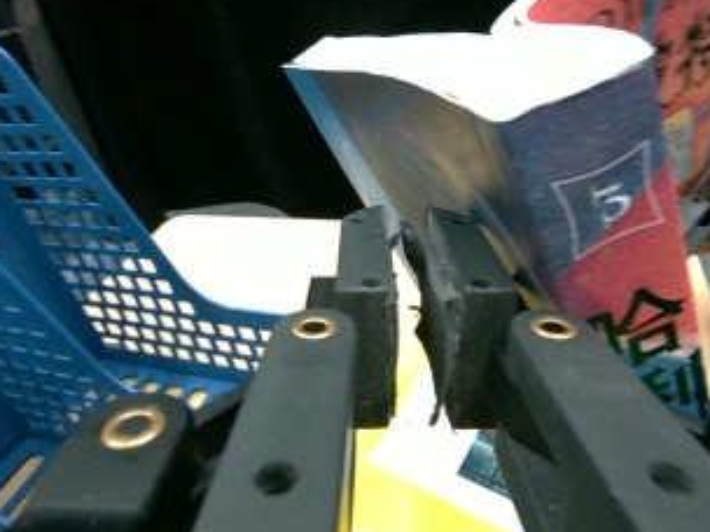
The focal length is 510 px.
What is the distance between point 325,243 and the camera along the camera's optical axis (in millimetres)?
565

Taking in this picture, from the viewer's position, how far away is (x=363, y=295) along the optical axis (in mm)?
82

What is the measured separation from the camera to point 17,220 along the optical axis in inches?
14.65

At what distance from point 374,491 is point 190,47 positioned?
1.308m

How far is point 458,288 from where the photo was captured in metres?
0.082

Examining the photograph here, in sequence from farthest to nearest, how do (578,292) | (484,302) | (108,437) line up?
(578,292), (484,302), (108,437)

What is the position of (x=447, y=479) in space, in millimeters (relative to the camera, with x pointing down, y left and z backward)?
(113, -49, -267)

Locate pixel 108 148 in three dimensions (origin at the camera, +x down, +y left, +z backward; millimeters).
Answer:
(-331, 689, -1438)

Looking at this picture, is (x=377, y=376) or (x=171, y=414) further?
(x=377, y=376)

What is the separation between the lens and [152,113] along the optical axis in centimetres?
145.5

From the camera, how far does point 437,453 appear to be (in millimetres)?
279

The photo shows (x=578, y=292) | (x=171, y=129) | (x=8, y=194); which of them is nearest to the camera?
(x=578, y=292)

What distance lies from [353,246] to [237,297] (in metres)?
0.432

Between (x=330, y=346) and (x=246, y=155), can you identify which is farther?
(x=246, y=155)

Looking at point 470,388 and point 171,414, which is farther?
point 470,388

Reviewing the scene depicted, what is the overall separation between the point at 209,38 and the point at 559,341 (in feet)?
4.551

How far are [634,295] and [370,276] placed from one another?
0.057m

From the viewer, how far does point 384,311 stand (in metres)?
0.082

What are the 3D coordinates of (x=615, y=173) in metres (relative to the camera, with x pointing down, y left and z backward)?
(-0.016, -0.046, -0.087)

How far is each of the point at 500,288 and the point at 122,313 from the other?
0.391 meters

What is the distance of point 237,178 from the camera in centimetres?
151.2

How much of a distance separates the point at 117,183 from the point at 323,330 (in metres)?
1.614

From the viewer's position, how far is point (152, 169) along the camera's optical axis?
5.202 ft
